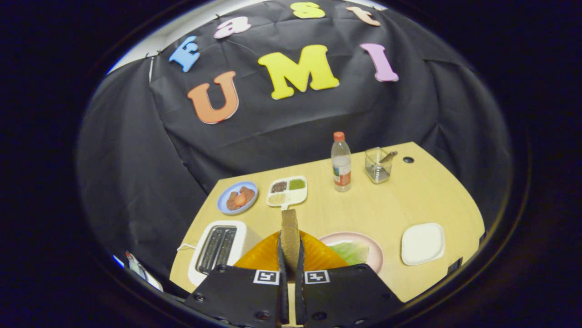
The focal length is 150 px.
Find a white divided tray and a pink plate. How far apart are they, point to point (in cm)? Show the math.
White divided tray: at (292, 197), depth ≈ 53.4 cm
Pink plate: at (338, 237), depth ≈ 32.8 cm
Difference in the image plane ≈ 14.8 cm
Depth difference = 53.4 − 32.8 = 20.6 cm
Distance = √(difference in the image plane² + depth difference²) = √(14.8² + 20.6²) = 25.4 cm
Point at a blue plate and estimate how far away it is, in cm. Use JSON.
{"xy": [247, 183], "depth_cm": 65.8}
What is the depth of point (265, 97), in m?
0.668
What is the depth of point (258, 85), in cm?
62.9
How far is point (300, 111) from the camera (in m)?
0.711
